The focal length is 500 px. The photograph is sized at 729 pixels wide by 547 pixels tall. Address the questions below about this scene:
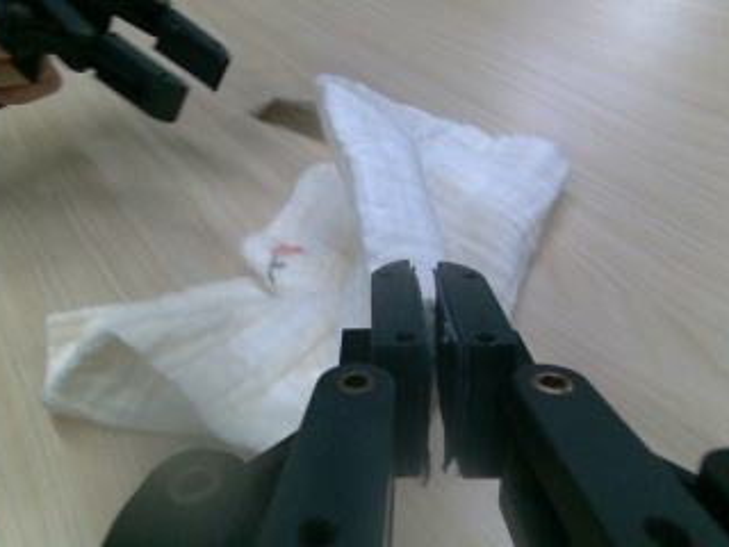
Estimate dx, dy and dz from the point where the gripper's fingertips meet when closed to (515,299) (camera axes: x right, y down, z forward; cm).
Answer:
(5.4, 0.5, 10.2)

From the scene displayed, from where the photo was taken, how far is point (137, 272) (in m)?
0.259

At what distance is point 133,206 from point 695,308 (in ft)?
0.967

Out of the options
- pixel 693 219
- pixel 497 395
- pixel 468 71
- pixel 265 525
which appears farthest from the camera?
pixel 468 71

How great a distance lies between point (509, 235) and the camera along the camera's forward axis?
219 mm

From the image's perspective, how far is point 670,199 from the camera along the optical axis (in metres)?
0.243

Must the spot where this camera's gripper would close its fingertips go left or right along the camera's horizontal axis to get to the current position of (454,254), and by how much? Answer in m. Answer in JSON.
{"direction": "right", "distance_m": 0.028}

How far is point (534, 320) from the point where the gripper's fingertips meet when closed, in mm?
115

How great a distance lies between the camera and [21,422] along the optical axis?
0.212 meters

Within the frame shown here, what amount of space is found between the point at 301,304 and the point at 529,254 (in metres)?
0.106

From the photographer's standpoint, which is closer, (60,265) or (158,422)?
(158,422)

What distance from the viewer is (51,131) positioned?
0.362 metres

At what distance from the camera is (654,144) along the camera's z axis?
10.61 inches

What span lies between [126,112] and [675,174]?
0.360 m

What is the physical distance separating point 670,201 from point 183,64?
0.265 m

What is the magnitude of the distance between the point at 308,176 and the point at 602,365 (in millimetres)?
174

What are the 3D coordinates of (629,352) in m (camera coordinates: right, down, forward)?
(0.107, 0.032, 0.195)

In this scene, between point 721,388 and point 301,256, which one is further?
point 301,256

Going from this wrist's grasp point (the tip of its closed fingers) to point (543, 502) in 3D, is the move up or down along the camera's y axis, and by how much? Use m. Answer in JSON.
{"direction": "down", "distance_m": 0.023}

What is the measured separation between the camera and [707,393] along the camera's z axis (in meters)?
0.180

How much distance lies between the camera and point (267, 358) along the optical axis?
198mm

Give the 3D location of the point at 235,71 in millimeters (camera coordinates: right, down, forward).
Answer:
(-98, -155, 381)

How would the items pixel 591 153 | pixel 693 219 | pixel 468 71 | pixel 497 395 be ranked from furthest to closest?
pixel 468 71 > pixel 591 153 > pixel 693 219 > pixel 497 395

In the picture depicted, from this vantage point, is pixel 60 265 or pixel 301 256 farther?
pixel 60 265

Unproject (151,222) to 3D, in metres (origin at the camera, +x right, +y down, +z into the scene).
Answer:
(-0.120, -0.029, 0.282)

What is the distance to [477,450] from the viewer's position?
0.252ft

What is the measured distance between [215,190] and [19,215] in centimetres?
12.3
